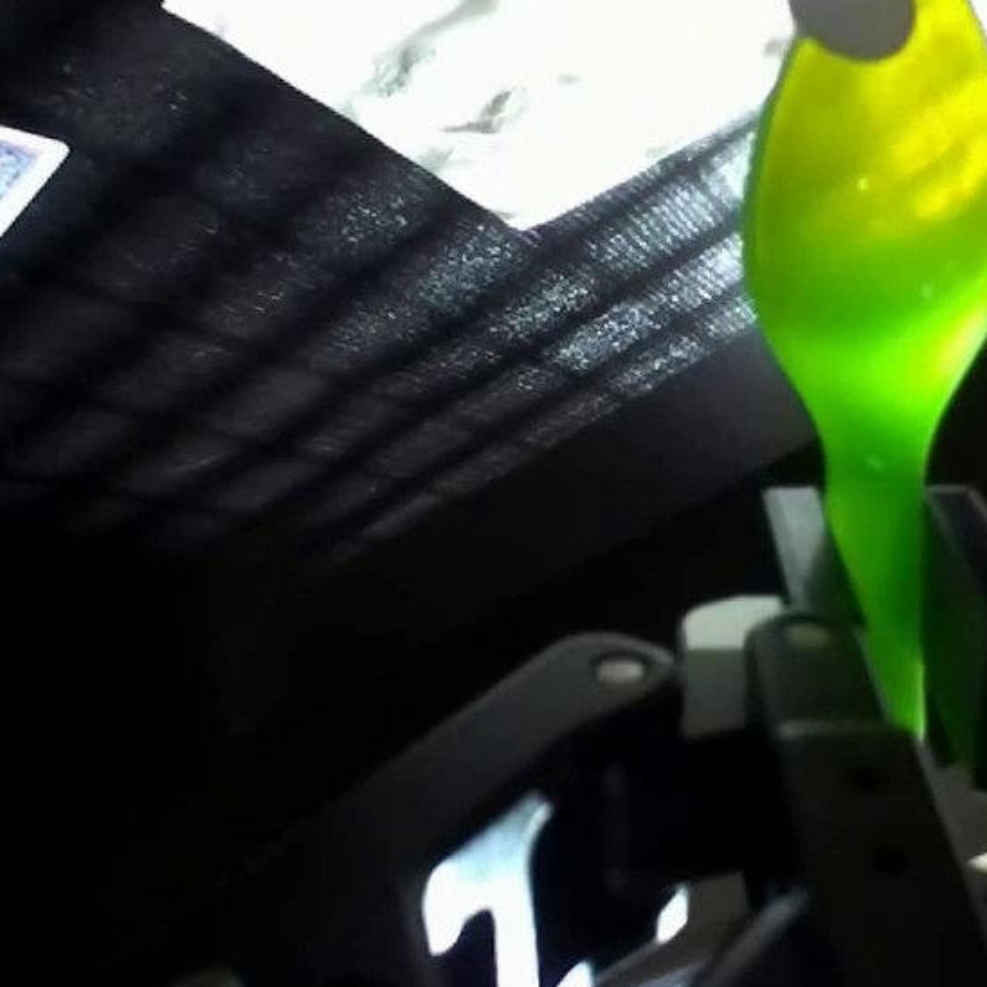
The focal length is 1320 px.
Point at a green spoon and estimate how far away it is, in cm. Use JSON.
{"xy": [874, 206], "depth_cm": 14.5}
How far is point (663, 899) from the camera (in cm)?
12.3
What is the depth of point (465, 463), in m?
0.591
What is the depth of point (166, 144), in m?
0.346
